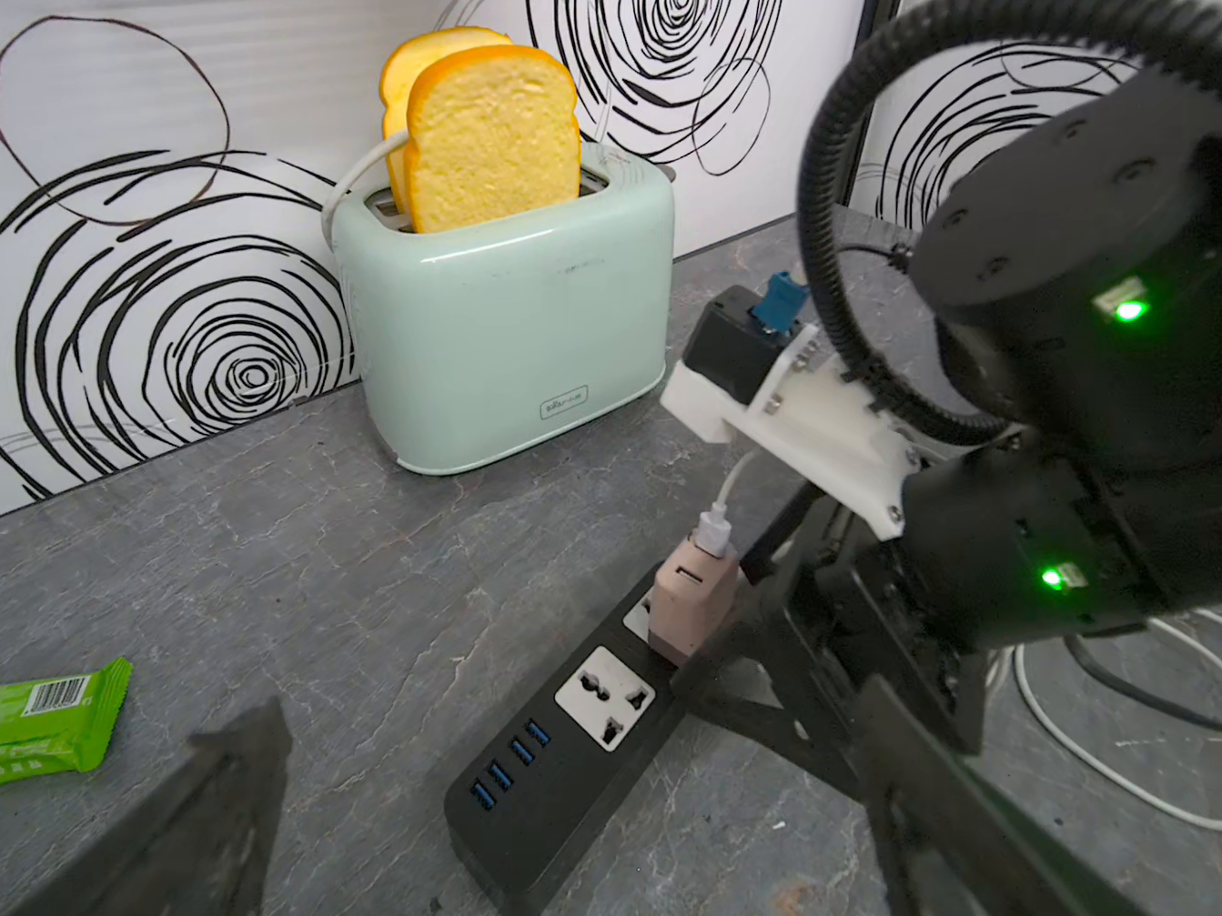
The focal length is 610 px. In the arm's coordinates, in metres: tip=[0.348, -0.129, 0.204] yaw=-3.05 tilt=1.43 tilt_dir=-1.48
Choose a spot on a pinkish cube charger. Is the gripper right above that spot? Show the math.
Pinkish cube charger: at (688, 606)
Where the gripper would land: below the image
Offset right in the image ≈ 0.053 m
Offset up in the image ≈ 0.114 m
Image right, in the arm's axes = (cos(yaw), sin(yaw)) = (cos(-3.05), sin(-3.05)) = (-0.996, -0.091)
Image up, in the arm's axes = (-sin(yaw), cos(yaw)) = (0.091, -0.996)
Move = offset right · image right + offset up · image up = 0.053 · (-0.996, -0.091) + 0.114 · (0.091, -0.996) = (-0.042, -0.118) m
Target = tip + move = (0.348, -0.129) + (-0.042, -0.118) = (0.306, -0.247) m
Length of the move = √((-0.042)² + (-0.118)²) = 0.125 m
Lined up (within 0.02 m)? 0.125 ≥ 0.02, so no
